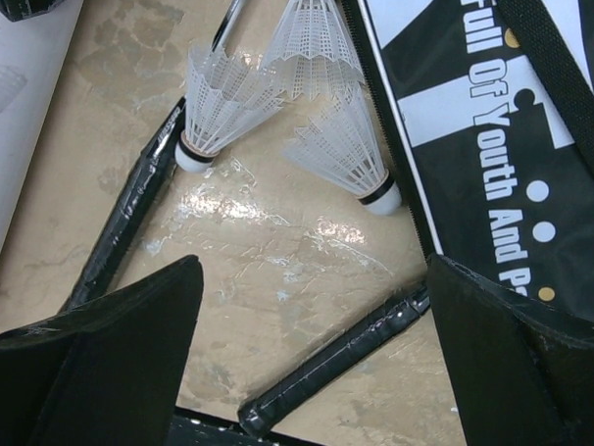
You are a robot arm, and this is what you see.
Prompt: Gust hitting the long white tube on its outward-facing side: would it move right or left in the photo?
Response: right

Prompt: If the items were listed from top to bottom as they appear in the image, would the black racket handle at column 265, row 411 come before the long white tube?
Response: no

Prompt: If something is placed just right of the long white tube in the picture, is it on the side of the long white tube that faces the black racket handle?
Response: yes

